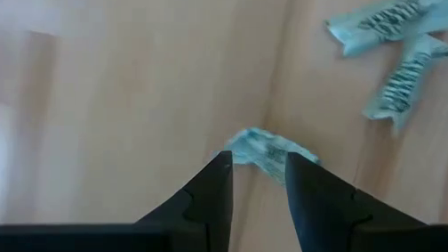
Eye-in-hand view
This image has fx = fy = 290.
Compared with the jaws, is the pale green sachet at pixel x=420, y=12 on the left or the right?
right
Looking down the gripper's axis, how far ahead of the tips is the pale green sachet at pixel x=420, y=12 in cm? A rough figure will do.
around 6 centimeters
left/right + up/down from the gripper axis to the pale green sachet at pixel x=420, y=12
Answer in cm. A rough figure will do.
right by 8 centimeters / up by 5 centimeters
